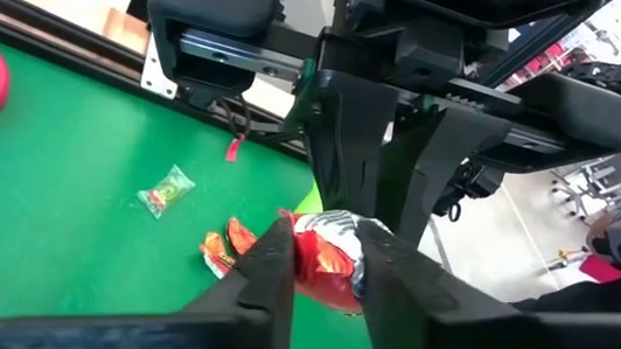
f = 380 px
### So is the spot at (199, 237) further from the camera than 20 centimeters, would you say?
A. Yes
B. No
A.

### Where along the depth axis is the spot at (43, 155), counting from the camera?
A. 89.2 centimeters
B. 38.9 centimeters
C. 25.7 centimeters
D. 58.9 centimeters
B.

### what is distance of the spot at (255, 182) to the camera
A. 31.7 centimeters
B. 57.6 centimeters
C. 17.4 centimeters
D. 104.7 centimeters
B.

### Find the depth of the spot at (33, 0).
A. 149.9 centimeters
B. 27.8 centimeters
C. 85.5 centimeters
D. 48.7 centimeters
D.

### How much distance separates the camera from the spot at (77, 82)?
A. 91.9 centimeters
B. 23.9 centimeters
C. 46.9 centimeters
C.

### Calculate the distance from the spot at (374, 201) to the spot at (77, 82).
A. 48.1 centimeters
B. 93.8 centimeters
A.

